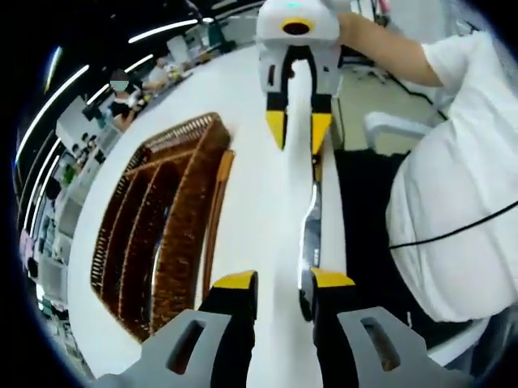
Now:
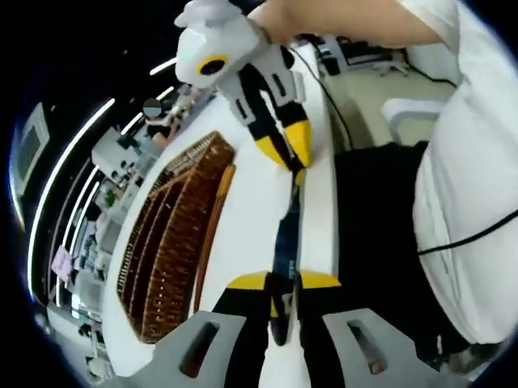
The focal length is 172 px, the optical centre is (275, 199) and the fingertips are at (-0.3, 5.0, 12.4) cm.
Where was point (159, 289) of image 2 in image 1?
[163, 284]
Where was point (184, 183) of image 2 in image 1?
[185, 164]
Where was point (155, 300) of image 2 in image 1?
[161, 298]
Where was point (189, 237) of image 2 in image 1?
[188, 224]
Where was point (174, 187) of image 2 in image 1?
[164, 166]
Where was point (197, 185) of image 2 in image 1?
[198, 168]
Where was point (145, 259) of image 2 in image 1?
[132, 249]
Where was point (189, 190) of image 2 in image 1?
[191, 172]
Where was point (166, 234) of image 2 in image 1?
[169, 221]
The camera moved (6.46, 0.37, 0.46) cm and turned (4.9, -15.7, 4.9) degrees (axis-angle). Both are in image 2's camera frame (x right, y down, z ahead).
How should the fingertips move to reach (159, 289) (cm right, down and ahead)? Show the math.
Same point in image 1: (163, 284)
Lens distortion: too large to triangulate
Depth by eye: about 14.1 cm
Right of the camera: about -13.1 cm
Down from the camera: about 10.3 cm
From the fingertips = (right, down, depth) - fingertips = (-13.1, 10.3, 14.1) - (-0.3, 5.0, 12.4) = (-12.8, 5.3, 1.7) cm
Would the fingertips close on that exact spot? no
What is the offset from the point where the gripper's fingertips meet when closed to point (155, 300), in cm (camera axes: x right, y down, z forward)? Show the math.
Same point in image 1: (161, 298)
Lens distortion: too large to triangulate
Depth by eye: about 13.1 cm
Right of the camera: about -13.3 cm
Down from the camera: about 11.3 cm
From the fingertips = (right, down, depth) - fingertips = (-13.3, 11.3, 13.1) - (-0.3, 5.0, 12.4) = (-13.0, 6.3, 0.7) cm
Would the fingertips close on that exact spot? no
